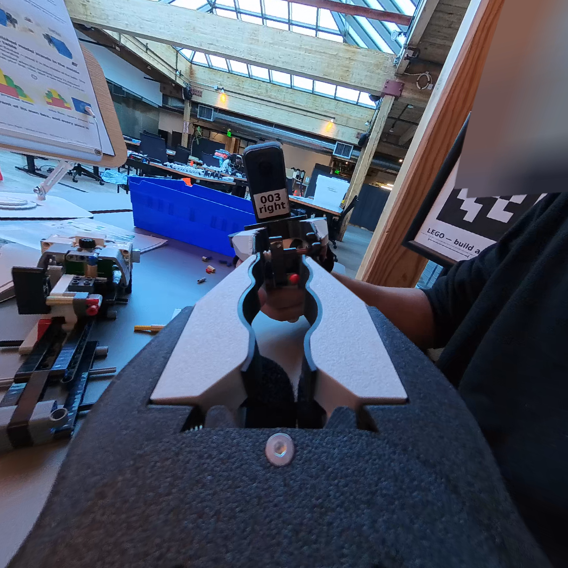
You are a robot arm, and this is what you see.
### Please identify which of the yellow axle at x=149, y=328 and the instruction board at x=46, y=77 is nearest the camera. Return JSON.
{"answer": "yellow axle"}

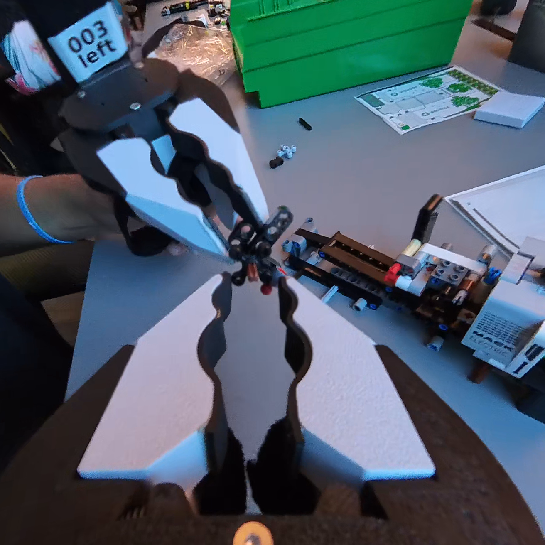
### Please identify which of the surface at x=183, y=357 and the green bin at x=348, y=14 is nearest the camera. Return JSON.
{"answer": "surface at x=183, y=357"}

